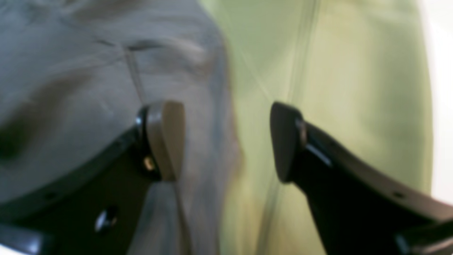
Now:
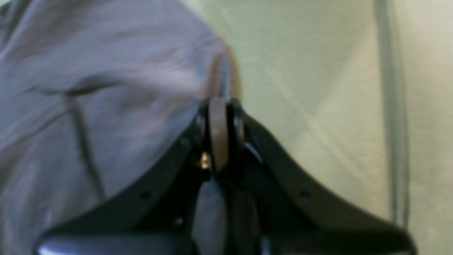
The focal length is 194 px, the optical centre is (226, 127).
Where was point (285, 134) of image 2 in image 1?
[248, 80]
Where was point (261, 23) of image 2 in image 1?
[242, 17]
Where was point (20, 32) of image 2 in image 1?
out of view
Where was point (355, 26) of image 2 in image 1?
[292, 28]
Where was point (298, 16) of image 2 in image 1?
[263, 17]
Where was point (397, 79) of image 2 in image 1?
[308, 60]
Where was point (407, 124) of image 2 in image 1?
[308, 83]
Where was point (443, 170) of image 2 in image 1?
[320, 106]
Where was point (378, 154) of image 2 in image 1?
[292, 95]
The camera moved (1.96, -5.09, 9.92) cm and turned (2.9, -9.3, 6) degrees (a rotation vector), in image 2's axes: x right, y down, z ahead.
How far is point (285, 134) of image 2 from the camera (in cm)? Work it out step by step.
In image 1: (248, 80)
Lens distortion: small
Without the rotation = (248, 80) rotated by (-2.9, 9.3, -6) degrees = (276, 85)
Shift in y = 85 - 134 = -49 px
Pixels from centre = 85 - 127 = -42 px
Depth = (focal length · move down - pixels from centre · move ahead) / shift = (194 · (-5.09) - (-42) · 9.92) / (-49) = (-987.46 - (-416.64)) / (-49) = -570.82 / (-49) = 11.6 cm
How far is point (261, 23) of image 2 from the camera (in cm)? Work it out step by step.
In image 1: (242, 17)
Lens distortion: small
Without the rotation = (242, 17) rotated by (-2.9, 9.3, -6) degrees = (262, 25)
Shift in y = 25 - 23 = 2 px, too small to triangulate
Depth by eye ≈ 13.5 cm
